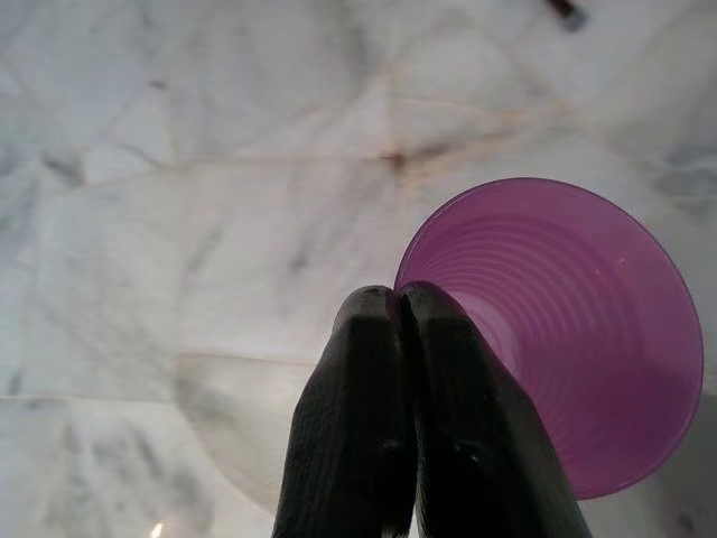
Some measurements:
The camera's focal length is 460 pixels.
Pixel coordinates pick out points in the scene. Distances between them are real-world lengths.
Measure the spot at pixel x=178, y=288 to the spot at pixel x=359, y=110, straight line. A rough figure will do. Approximately 17 in.
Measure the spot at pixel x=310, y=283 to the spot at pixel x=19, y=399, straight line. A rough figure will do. Approximately 25 in.
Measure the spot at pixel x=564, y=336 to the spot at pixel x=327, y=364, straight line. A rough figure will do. Approximately 4 in.
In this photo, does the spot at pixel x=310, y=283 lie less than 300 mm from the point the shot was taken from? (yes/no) No.
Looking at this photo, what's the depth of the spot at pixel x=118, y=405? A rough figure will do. The depth is 32 in.
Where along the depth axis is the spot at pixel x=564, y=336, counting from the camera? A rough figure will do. Its depth is about 6 in.
